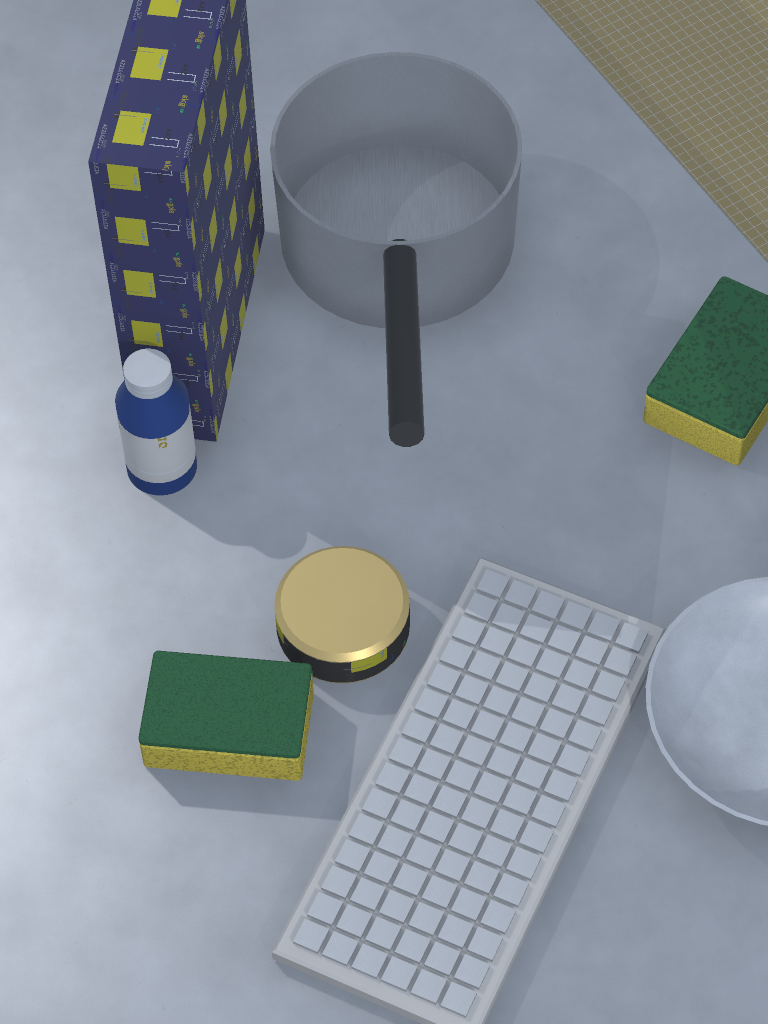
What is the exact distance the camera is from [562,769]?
5.257 feet

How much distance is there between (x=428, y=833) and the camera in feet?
5.176

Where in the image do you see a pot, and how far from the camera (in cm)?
[390,183], 186.9 cm

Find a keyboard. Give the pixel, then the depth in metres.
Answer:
(471, 799), 1.590 metres

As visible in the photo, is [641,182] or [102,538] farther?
[641,182]

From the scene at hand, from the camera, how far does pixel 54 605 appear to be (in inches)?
66.45

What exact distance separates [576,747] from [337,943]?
19.5cm

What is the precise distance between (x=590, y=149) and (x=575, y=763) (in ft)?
1.658

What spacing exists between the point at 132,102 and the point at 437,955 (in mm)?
533

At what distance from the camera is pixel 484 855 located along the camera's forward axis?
1.569 m

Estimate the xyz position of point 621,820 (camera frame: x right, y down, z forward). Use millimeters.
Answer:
(145, 188, 1599)

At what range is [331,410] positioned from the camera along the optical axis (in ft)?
5.800

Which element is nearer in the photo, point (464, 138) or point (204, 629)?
point (204, 629)

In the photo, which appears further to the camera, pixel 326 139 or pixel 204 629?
pixel 326 139

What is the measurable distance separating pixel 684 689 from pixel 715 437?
7.31 inches

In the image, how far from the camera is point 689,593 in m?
1.686

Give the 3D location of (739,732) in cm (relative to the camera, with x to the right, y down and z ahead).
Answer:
(22.0, 13.7, 162.6)

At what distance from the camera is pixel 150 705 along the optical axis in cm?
160.6

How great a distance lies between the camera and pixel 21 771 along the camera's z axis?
1.623m
